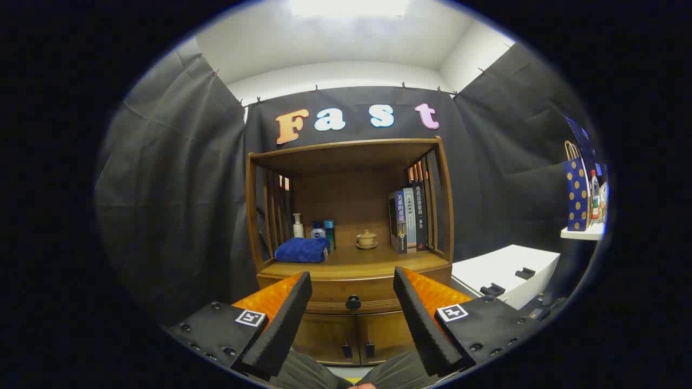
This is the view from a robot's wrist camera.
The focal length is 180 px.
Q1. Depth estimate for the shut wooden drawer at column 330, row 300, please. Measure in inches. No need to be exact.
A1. 16 in.

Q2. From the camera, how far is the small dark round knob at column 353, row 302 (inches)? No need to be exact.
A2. 15 in.

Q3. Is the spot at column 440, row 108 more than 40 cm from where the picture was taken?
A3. Yes.

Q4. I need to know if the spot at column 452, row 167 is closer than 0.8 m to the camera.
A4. No.

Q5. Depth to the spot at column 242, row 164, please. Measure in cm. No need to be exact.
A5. 126 cm.

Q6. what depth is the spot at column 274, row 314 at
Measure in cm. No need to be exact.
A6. 7 cm.

